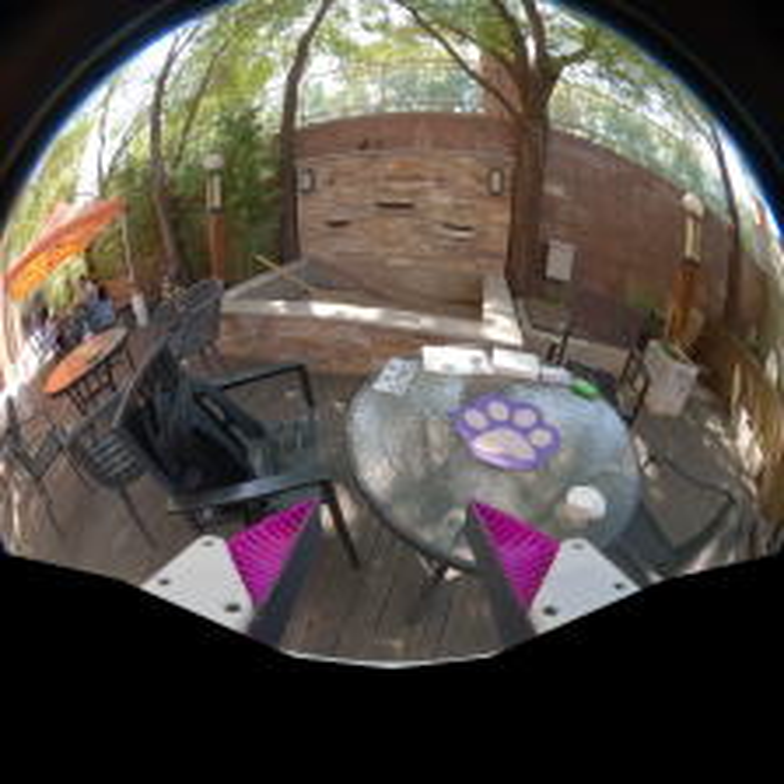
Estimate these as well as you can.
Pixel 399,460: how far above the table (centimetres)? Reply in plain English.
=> Relative to the table, the height of pixel 399,460 is 0.0 centimetres.
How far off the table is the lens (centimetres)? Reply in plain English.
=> The lens's height over the table is 48.2 centimetres.
